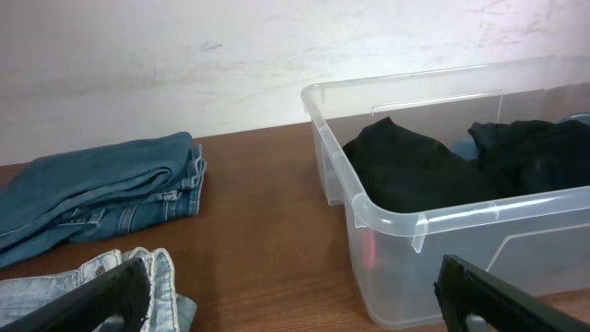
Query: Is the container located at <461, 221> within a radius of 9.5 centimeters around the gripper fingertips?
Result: Nope.
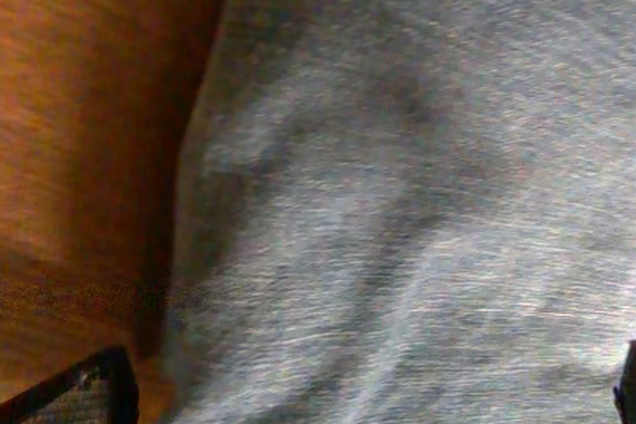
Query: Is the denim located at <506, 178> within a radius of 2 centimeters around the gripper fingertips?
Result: Nope.
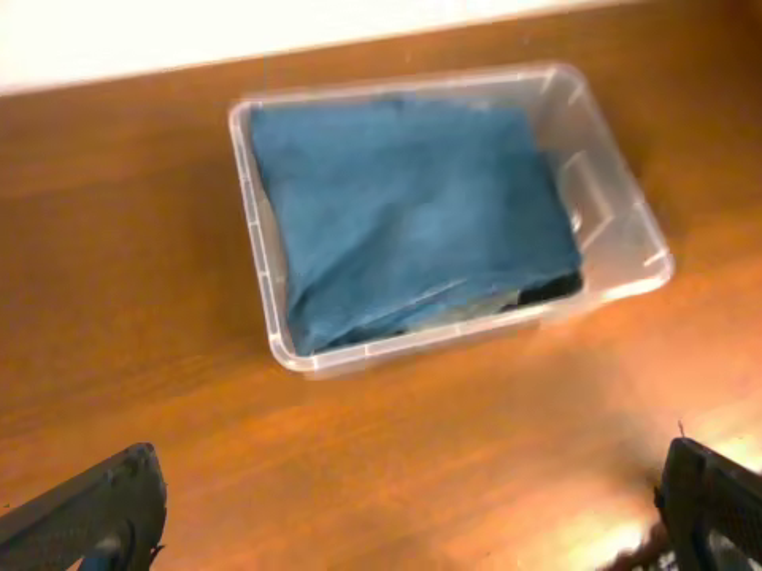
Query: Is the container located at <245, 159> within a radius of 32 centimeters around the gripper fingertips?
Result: Nope.
